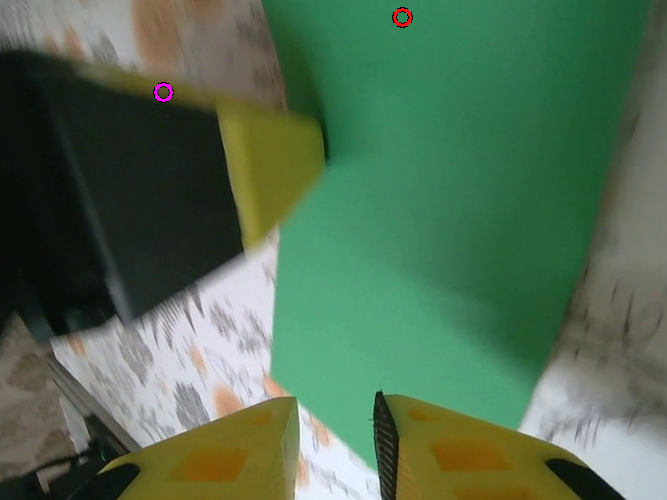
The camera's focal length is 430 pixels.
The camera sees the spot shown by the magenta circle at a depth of 8.9 centimeters.
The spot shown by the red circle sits 9.9 centimeters from the camera.
